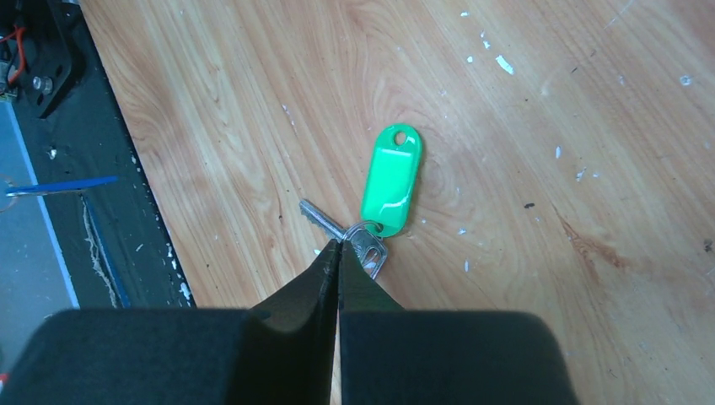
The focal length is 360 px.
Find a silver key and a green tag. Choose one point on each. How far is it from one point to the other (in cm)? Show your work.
Silver key: pixel (371, 249), depth ≈ 16.3 cm
Green tag: pixel (395, 158), depth ≈ 15.1 cm
Gap across the image ≈ 4.1 cm
Depth gap = 16.3 − 15.1 = 1.2 cm
Straight-line distance = √(gap across the image² + depth gap²) = √(4.1² + 1.2²) = 4.3 cm
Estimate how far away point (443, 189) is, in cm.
14.9
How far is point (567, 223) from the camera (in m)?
0.13
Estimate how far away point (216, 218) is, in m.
0.21
